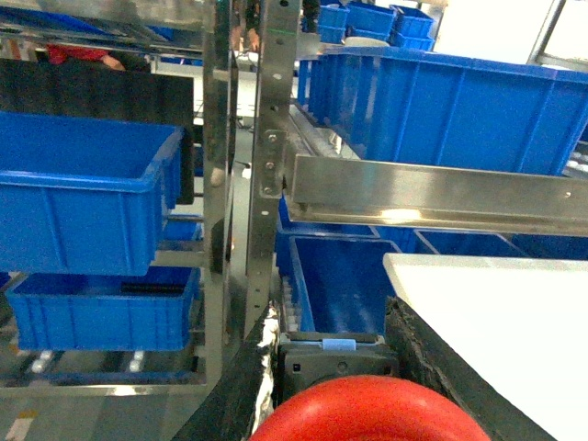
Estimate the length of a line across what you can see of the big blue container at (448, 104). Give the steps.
Actual size ≈ 15.2 cm
Endpoints: (443, 166), (452, 56)
Apparent size = √((452 − 443)² + (166 − 56)²) = 110 px
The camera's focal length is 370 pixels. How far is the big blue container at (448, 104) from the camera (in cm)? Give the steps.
Depth = focal length × actual size ÷ apparent size = 370 × 15.2 ÷ 110 = 51.1 cm
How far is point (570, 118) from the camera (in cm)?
55.1
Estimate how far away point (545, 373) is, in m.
0.49
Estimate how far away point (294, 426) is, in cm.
6.4
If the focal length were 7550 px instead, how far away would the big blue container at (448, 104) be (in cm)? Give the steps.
Depth = focal length × actual size ÷ apparent size = 7550 × 15.2 ÷ 110 = 1043.3 cm
